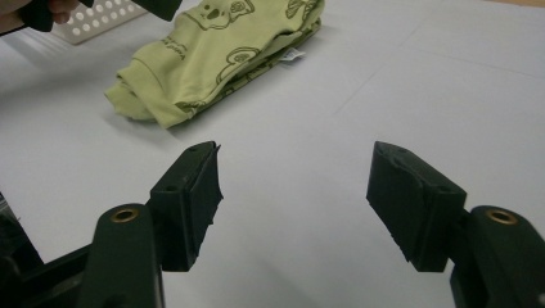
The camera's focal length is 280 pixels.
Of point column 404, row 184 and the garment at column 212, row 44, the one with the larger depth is the garment at column 212, row 44.
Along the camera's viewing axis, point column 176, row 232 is 0.072 metres out.
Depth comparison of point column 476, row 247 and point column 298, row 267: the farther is point column 298, row 267.
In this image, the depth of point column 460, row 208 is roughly 0.069 metres.
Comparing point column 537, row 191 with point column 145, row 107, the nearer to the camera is point column 537, row 191.
